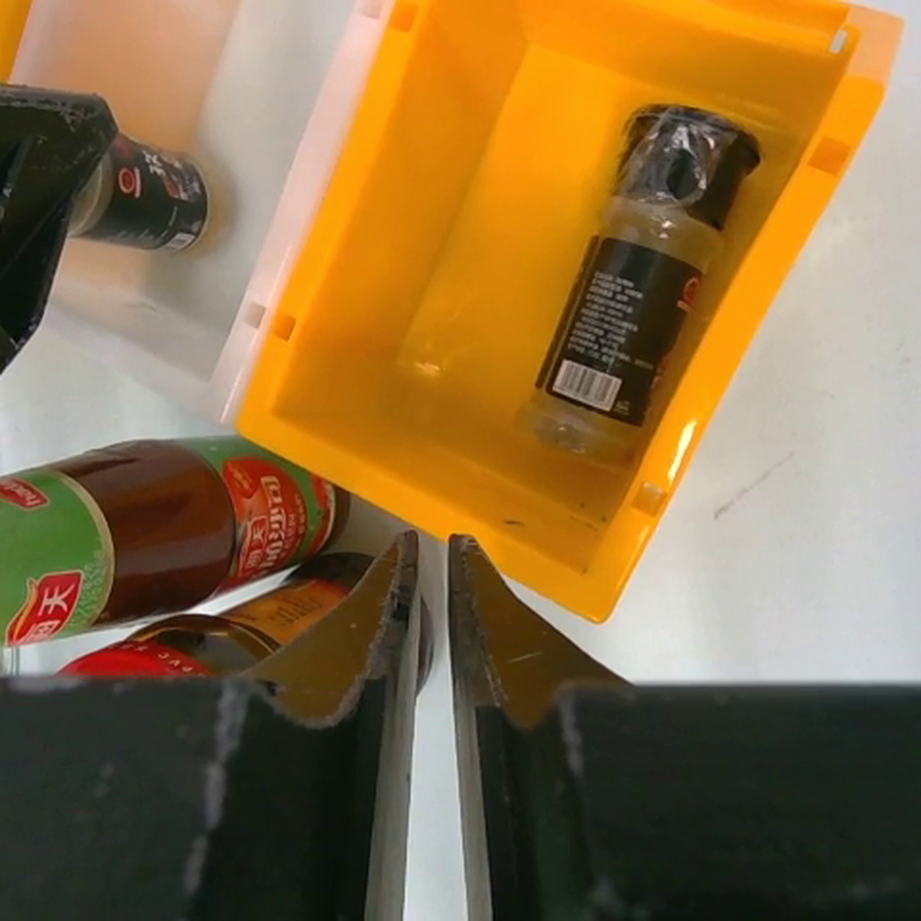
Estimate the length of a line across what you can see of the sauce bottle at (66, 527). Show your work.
True size ~ 4.1 cm
Endpoints: (52, 464), (90, 629)
Apparent size = sqrt((90 - 52)**2 + (629 - 464)**2) = 169 px
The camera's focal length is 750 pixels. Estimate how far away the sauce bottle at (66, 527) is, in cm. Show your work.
Distance = focal length * true size / apparent size = 750 * 4.1 / 169 = 18.2 cm
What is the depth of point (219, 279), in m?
0.307
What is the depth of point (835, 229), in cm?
23.7
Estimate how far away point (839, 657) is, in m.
0.244
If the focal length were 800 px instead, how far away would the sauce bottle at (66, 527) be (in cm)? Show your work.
Distance = focal length * true size / apparent size = 800 * 4.1 / 169 = 19.4 cm
